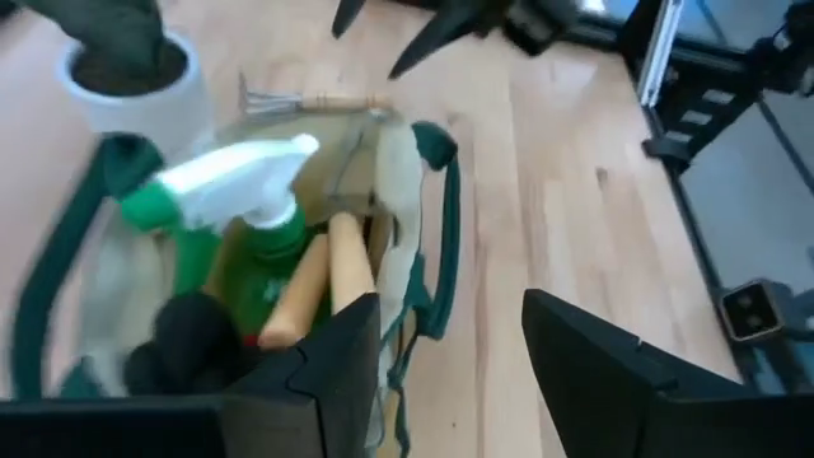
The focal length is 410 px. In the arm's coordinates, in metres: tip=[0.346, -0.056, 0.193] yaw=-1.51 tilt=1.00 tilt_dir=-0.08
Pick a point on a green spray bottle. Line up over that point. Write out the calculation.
Green spray bottle: at (176, 202)
Spot straight below the gripper: (362, 441)
Gap right in the picture ≈ -0.089 m
Gap up in the picture ≈ 0.047 m
Picture right, in the arm's axes = (cos(yaw), sin(yaw)) = (cos(-1.51), sin(-1.51)) = (0.061, -0.998)
Picture up, in the arm's axes = (-sin(yaw), cos(yaw)) = (0.998, 0.061)
Move = gap right · picture right + gap up · picture up = -0.089 · (0.061, -0.998) + 0.047 · (0.998, 0.061) = (0.041, 0.092) m
New position = tip + move = (0.346, -0.056) + (0.041, 0.092) = (0.387, 0.036) m
Distance to move = √(0.041² + 0.092²) = 0.101 m
Lined up before the move (within 0.02 m)? 0.101 ≥ 0.02, so no
